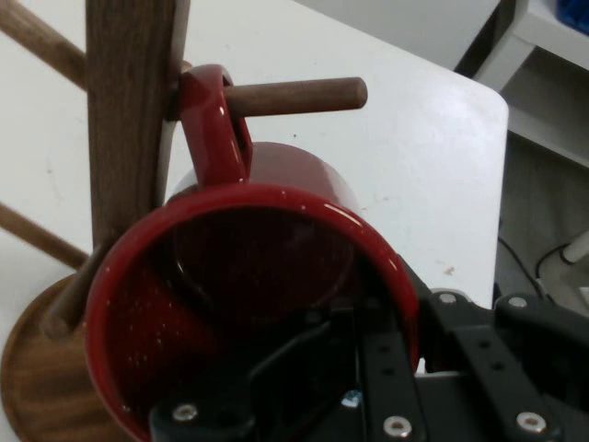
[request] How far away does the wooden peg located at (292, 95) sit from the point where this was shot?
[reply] 156 mm.
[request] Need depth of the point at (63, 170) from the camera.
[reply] 436 mm.
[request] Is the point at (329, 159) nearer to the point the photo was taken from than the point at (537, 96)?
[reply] Yes.
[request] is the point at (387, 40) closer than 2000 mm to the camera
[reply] Yes.
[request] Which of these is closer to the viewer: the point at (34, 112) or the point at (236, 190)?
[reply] The point at (236, 190).
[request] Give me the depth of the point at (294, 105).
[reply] 157 mm.
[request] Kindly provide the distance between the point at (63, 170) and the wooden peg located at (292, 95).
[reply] 332 mm.
